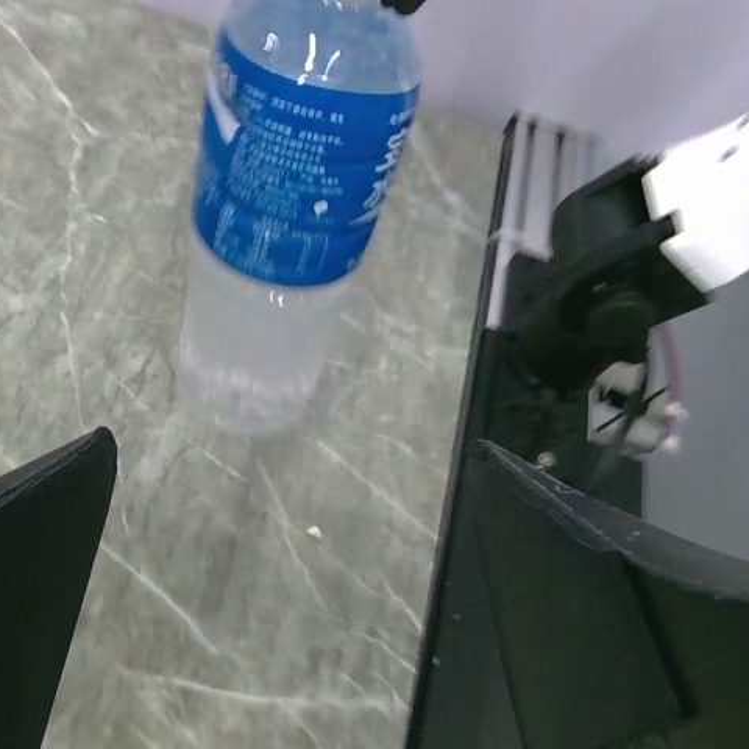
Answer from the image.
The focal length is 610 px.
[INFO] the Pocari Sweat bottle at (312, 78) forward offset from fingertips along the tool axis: 7.7 centimeters
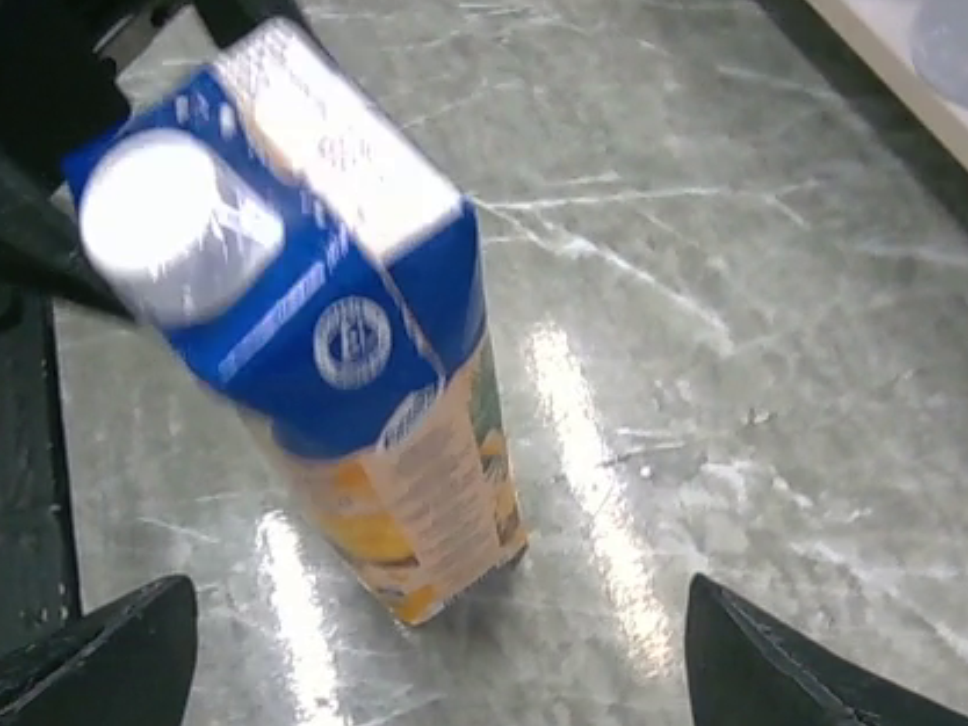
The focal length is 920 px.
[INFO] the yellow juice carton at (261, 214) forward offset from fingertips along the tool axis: 6.7 centimeters
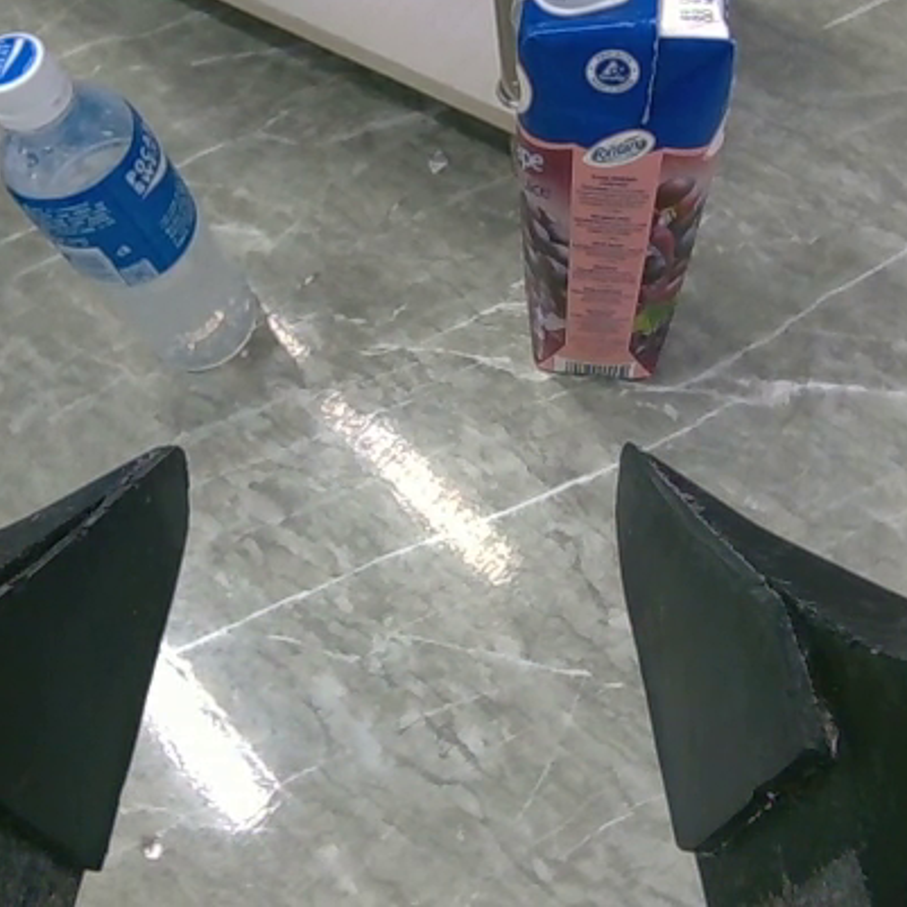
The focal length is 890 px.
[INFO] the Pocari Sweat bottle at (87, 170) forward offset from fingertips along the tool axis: 20.0 centimeters
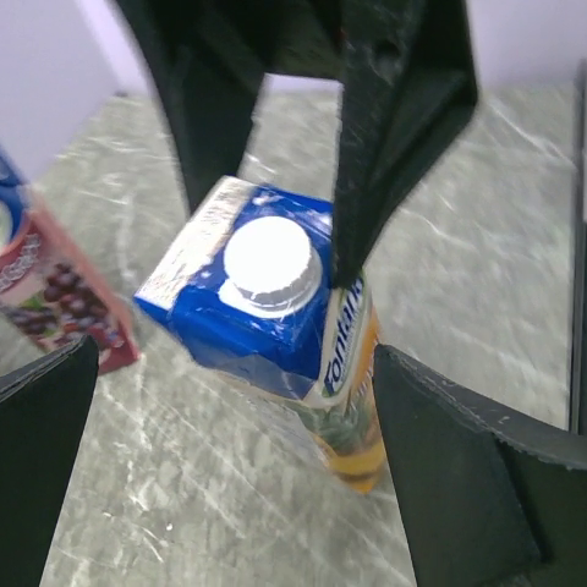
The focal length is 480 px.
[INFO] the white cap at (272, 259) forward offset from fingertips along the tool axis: 2.5 centimeters
